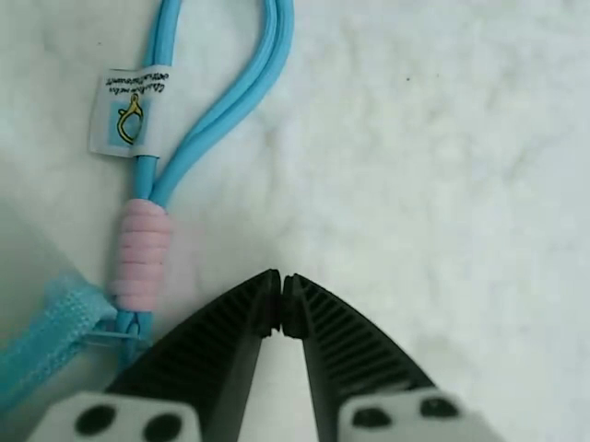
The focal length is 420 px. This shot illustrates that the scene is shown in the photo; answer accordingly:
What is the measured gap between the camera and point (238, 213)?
0.161 metres

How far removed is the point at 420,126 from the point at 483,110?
28 millimetres

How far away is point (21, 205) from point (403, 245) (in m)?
0.148

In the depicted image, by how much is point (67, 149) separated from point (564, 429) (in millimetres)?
219

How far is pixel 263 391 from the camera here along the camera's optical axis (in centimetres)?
15.6

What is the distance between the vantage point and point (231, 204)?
6.47 inches

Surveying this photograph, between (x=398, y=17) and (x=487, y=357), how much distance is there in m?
0.141

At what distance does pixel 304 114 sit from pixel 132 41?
0.077 m

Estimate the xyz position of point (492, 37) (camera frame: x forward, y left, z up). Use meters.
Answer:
(0.181, -0.087, 0.077)

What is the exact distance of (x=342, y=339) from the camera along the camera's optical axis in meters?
0.099

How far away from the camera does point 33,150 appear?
0.538ft

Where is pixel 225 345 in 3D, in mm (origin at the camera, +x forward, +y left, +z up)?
(99, 16, -31)

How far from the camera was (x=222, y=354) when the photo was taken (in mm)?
97

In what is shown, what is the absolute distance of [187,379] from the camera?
0.089 metres

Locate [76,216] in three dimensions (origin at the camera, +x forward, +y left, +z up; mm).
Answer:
(161, 83, 0)

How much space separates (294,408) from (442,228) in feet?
0.290

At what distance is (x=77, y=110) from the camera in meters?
0.167

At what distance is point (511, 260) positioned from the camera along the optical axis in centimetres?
16.4
